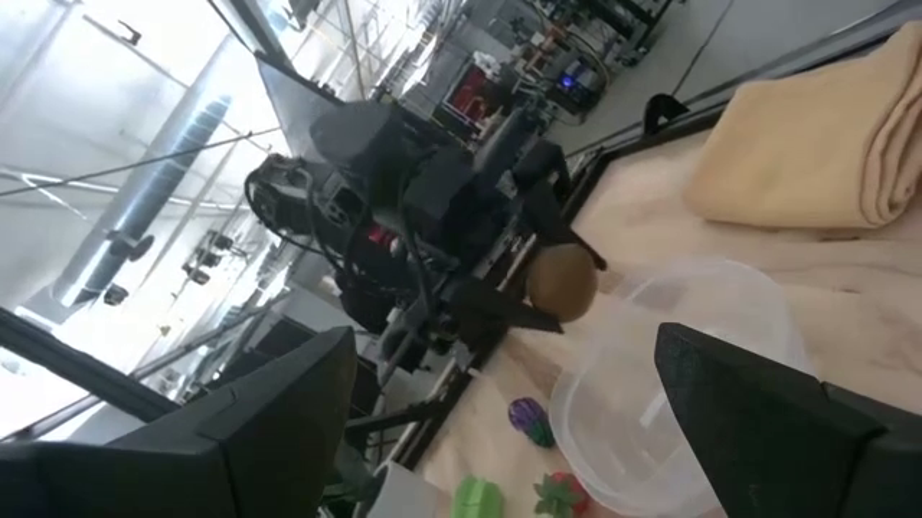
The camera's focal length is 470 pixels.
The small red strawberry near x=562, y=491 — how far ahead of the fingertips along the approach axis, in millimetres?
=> About 174 millimetres.
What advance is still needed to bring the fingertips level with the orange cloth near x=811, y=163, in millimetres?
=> I'd say 226 millimetres.
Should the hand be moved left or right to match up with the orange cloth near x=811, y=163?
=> The orange cloth near x=811, y=163? right.
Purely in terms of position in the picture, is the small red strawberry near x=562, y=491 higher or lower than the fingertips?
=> The small red strawberry near x=562, y=491 is lower in the picture.
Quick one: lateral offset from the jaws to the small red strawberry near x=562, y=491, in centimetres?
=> Around 6.4 centimetres right.
